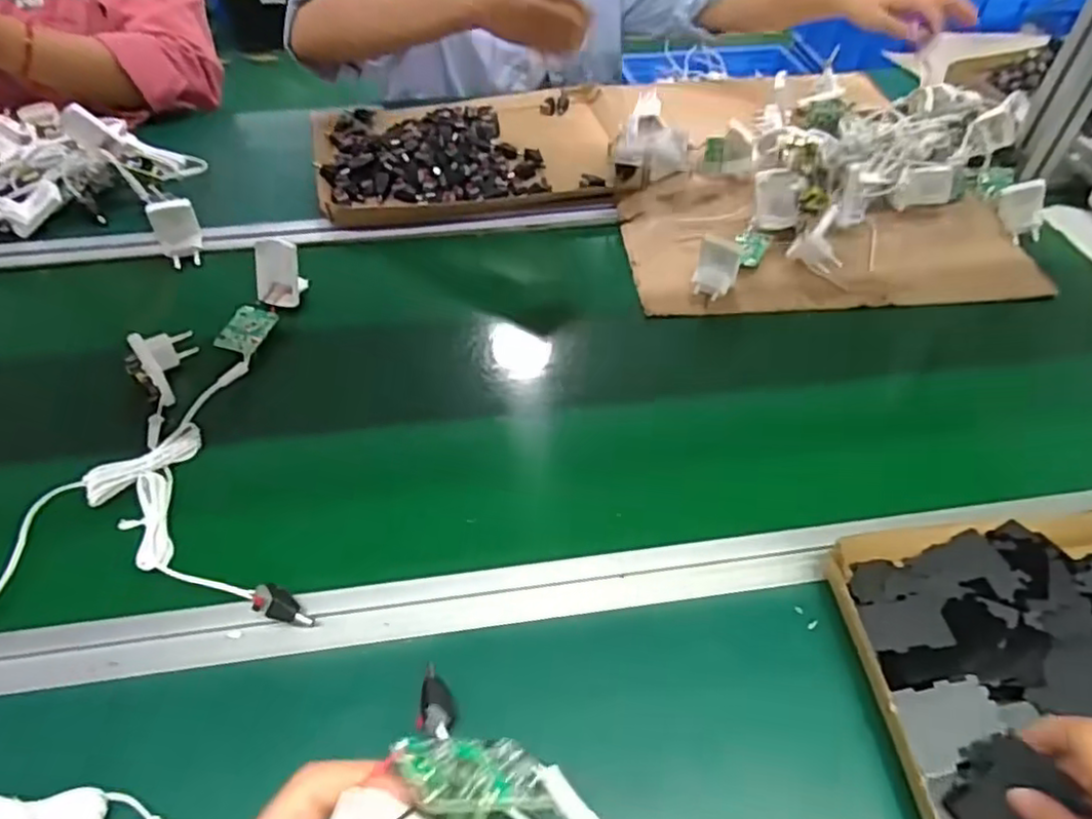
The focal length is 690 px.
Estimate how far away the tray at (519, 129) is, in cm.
82.6
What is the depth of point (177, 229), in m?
0.653
